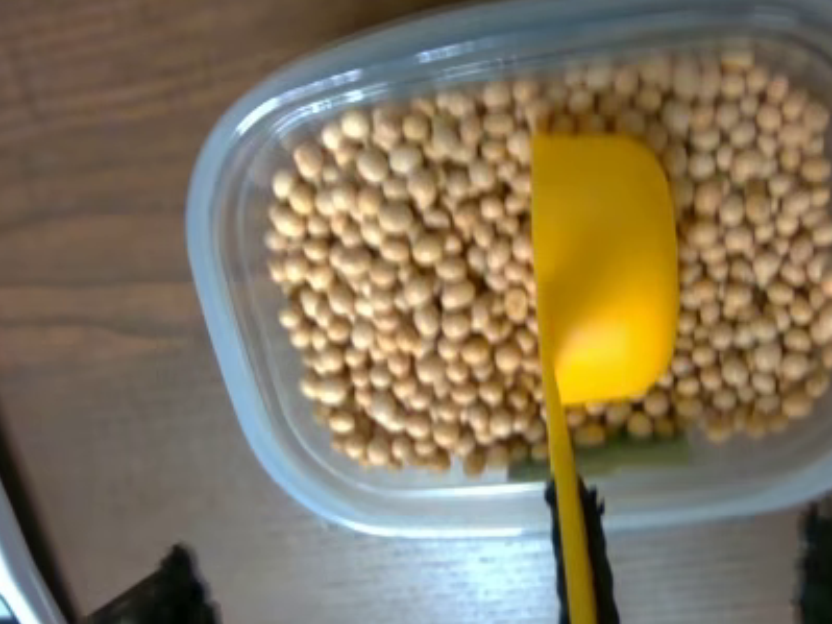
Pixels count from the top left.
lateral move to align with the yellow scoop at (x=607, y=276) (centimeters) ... right by 2.7
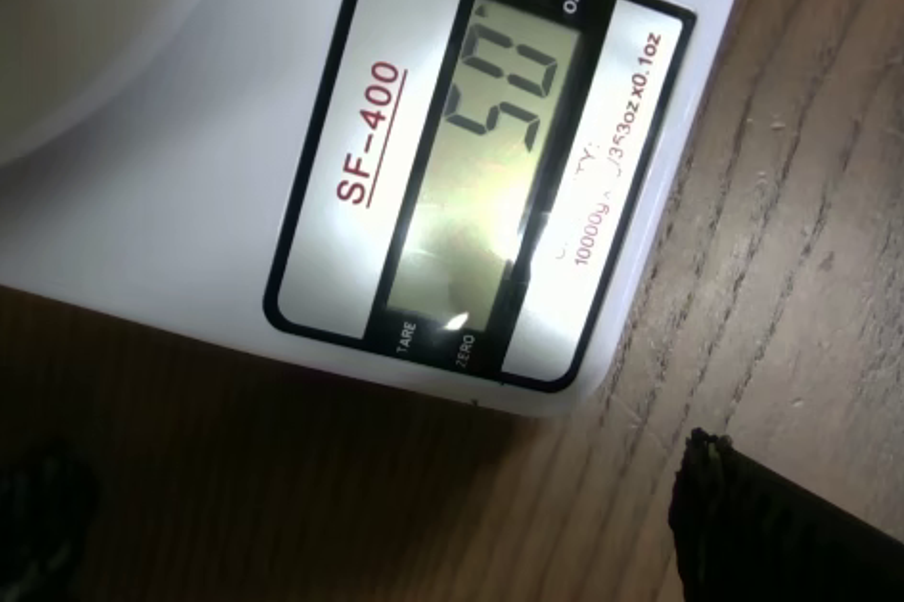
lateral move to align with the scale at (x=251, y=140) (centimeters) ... left by 2.0
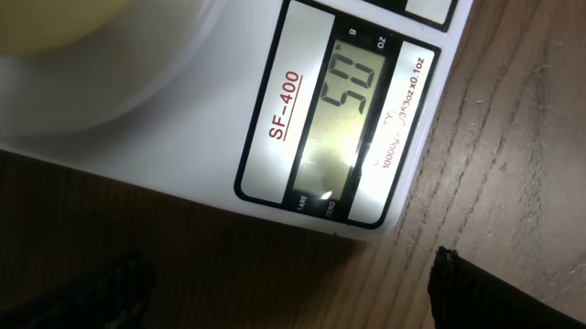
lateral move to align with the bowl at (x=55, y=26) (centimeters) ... left by 5.9
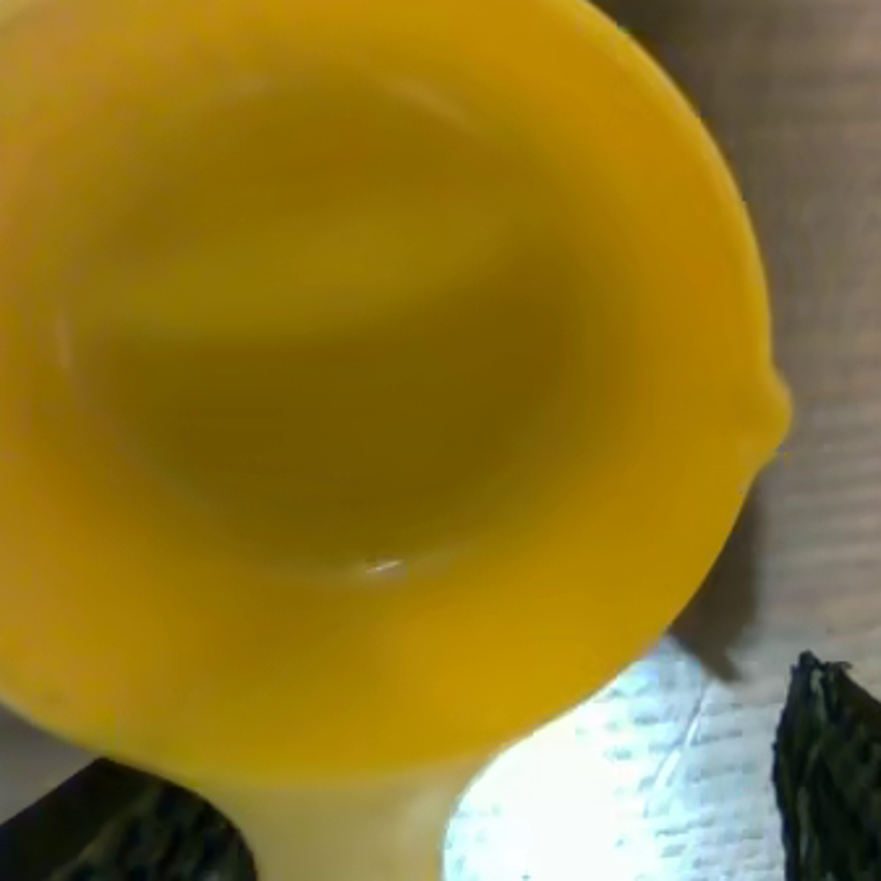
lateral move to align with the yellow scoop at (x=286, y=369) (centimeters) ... left by 2.5
